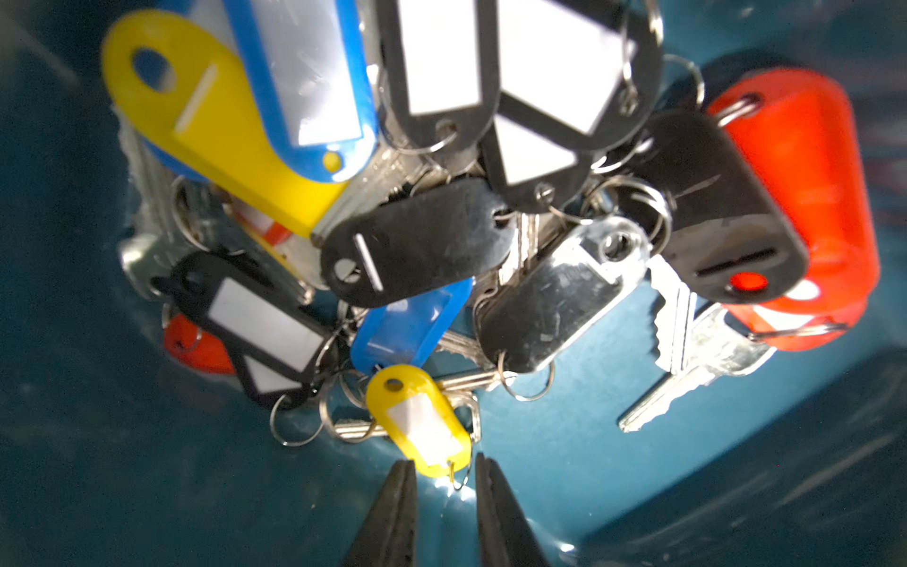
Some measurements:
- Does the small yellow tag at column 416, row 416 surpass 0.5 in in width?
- Yep.
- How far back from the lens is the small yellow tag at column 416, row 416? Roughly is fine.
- The estimated depth of the small yellow tag at column 416, row 416 from the camera is 4 in.
